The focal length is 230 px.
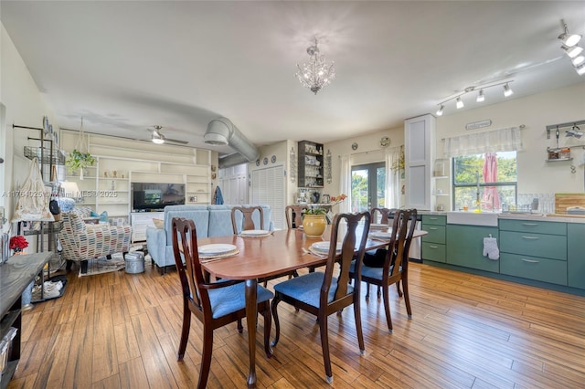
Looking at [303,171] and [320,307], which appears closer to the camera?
[320,307]

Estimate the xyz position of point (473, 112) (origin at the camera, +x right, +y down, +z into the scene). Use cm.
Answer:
(303, -137, 393)

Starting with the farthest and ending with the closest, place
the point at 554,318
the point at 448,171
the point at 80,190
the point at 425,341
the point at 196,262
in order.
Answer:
the point at 80,190 > the point at 448,171 > the point at 554,318 > the point at 425,341 > the point at 196,262

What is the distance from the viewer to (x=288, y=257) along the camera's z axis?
1.45 metres

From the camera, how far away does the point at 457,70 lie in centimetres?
275

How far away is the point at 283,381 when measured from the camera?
4.74 feet

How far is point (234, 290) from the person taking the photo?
160 centimetres

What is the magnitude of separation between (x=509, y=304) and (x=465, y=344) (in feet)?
3.91

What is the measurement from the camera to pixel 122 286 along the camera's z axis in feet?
9.75

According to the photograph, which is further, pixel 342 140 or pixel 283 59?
pixel 342 140

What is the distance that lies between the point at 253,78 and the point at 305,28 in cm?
110

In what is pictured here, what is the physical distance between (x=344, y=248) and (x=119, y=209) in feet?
21.7

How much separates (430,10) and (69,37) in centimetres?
327

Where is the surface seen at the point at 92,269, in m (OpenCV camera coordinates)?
(-3.06, 1.16, 3.59)

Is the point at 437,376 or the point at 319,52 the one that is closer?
the point at 437,376

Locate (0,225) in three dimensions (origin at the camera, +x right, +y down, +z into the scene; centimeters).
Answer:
(-224, 24, 180)

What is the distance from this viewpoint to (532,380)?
57.7 inches

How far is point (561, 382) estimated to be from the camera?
1454 millimetres

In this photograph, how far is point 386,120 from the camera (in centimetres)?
451

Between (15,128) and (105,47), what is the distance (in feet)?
4.10

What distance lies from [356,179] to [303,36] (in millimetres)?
4028

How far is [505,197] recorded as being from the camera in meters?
3.71

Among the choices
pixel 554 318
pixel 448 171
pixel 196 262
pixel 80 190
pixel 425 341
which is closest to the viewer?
pixel 196 262
